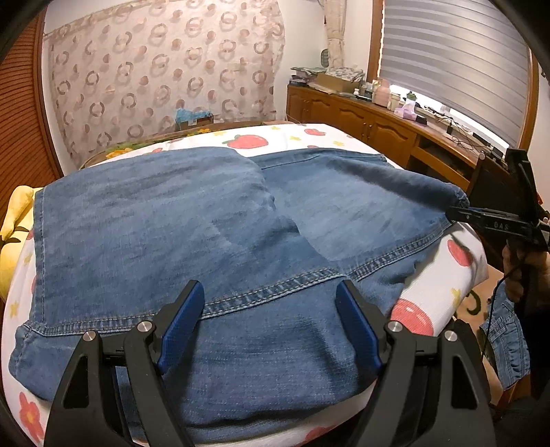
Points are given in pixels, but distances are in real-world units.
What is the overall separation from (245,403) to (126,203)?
0.19 meters

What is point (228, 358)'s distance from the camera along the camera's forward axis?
9.0 cm

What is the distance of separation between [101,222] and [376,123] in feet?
4.94

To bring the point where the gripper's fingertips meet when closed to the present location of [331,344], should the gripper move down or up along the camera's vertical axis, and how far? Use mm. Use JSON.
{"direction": "down", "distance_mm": 21}

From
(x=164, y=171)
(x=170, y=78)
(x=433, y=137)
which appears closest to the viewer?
(x=164, y=171)

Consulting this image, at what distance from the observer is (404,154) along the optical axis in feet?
3.43

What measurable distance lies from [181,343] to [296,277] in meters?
0.08

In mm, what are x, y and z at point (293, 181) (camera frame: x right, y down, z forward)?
(28, -60, 247)

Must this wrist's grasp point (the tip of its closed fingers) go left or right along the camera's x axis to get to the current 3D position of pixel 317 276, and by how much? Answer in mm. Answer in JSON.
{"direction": "right", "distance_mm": 31}

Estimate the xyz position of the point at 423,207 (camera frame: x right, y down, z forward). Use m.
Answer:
(0.201, -0.033, 0.223)

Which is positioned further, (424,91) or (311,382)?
(424,91)

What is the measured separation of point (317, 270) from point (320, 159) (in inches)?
8.04

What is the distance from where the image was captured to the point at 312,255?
0.15 metres

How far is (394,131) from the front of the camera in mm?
1052

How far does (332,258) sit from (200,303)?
0.343 feet

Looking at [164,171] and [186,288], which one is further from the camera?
[164,171]

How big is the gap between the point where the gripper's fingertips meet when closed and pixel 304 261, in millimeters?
30

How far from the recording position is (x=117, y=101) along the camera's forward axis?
122.2cm

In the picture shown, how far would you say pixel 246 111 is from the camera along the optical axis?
182.6cm

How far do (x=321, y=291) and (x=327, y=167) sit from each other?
8.17 inches

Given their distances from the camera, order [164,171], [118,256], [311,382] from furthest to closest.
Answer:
[164,171] → [118,256] → [311,382]

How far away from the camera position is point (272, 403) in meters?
0.07

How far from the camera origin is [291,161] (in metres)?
0.28

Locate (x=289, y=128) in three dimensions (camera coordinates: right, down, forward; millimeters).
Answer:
(46, -229, 431)

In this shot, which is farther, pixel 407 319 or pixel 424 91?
pixel 424 91

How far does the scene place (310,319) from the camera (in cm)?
10.6

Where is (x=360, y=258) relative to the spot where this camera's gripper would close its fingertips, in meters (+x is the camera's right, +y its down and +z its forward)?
(0.072, -0.015, 0.025)
